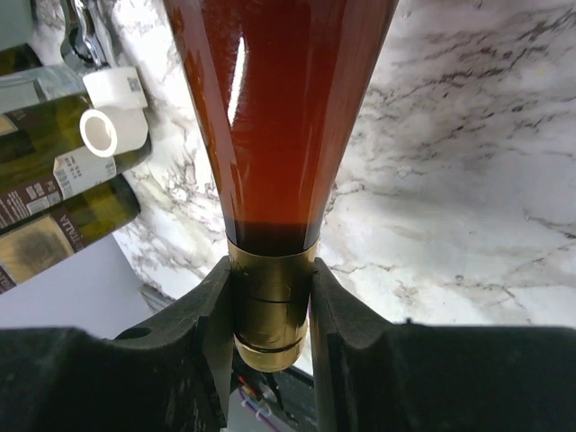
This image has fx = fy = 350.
**What's the straight distance from the spot at pixel (x=537, y=179) over to the spot at pixel (x=172, y=74) in meters?**
0.221 m

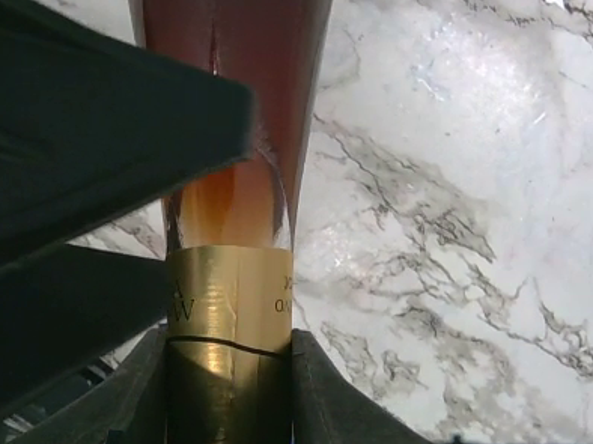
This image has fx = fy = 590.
**What's the straight distance from the spot at pixel (x=383, y=86) over to the spot at pixel (x=399, y=15) in meters?**
0.033 m

